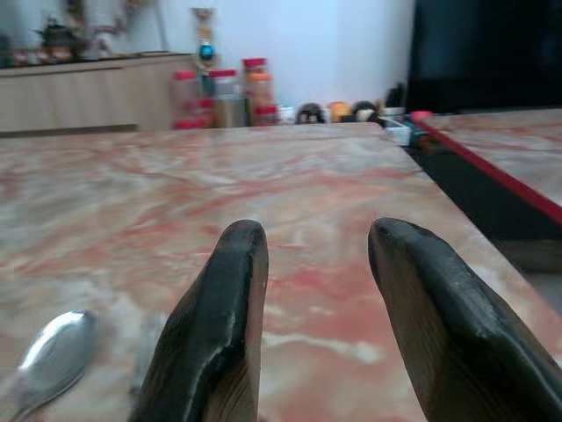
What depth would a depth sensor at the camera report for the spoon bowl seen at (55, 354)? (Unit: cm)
Looks like 20.0 centimetres.
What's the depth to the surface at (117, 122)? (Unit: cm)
About 95.9 centimetres.
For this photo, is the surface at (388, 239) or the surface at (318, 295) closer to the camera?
The surface at (388, 239) is the nearer one.
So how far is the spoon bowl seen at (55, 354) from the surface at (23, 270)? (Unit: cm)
Straight line: 15.7 centimetres.
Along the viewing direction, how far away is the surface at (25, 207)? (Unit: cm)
That's 45.7 centimetres.
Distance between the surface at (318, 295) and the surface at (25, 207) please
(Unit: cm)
41.8 centimetres
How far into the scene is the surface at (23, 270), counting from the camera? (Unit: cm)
31.5 centimetres or so.
